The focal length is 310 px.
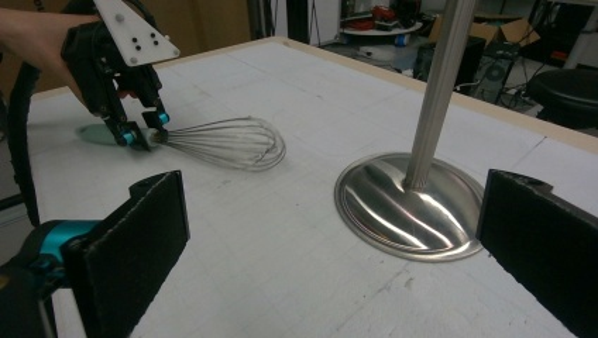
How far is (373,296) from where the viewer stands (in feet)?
0.709

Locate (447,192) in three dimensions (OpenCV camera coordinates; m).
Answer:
(0.138, 0.022, 0.282)

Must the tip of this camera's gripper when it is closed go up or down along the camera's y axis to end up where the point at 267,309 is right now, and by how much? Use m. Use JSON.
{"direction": "down", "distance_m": 0.091}

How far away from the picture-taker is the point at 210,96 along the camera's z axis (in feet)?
1.660

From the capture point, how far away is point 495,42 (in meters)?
1.667

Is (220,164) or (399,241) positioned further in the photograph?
(220,164)

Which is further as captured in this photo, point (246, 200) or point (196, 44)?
point (196, 44)

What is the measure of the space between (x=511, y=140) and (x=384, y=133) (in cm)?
14.9

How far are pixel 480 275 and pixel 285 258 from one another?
0.146 meters

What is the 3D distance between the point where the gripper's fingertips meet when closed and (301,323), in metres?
0.133

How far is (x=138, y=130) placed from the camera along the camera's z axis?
14.07 inches

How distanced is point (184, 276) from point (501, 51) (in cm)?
185.6

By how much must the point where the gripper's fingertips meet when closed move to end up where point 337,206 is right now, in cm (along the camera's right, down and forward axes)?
(2.7, 2.9, 17.4)

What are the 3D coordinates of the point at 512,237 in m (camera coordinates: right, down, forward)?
(0.055, 0.018, 0.078)

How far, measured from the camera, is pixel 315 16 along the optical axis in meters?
2.377

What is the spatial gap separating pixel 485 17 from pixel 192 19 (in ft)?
7.070

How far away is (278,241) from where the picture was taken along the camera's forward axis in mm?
258

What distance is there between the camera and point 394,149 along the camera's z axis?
14.09 inches

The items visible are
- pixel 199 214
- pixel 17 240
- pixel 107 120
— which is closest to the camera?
pixel 199 214

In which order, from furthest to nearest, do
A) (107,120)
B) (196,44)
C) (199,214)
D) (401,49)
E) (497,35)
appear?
(401,49) > (497,35) > (196,44) > (107,120) > (199,214)

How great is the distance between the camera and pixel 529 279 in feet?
0.242

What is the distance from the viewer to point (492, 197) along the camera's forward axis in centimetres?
8.4

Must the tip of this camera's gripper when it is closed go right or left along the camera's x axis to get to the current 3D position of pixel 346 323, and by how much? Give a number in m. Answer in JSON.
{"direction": "right", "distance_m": 0.022}

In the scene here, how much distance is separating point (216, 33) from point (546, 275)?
2182 mm

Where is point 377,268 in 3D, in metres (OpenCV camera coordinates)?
(0.060, 0.076, 0.234)

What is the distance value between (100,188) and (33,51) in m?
0.144

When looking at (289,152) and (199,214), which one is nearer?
(199,214)
